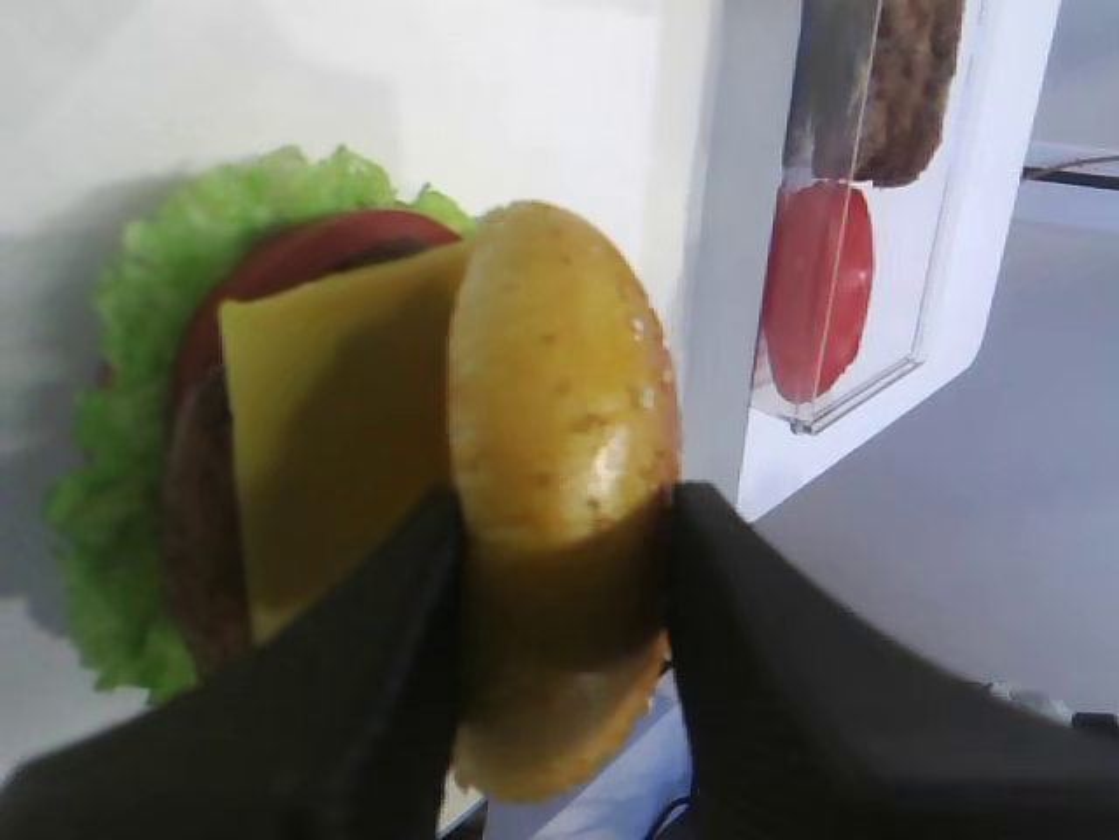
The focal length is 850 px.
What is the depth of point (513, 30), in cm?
21.3
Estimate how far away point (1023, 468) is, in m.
1.271
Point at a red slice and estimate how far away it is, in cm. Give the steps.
Location: (822, 252)
Opposite edges: (802, 401), (833, 183)
Size in the image = sqrt((833 - 802)^2 + (401 - 183)^2) = 220 px
Actual size ≈ 7.9 cm
Depth = focal length * actual size / size in the image = 850 * 7.9 / 220 = 30.5 cm
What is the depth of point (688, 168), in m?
0.294
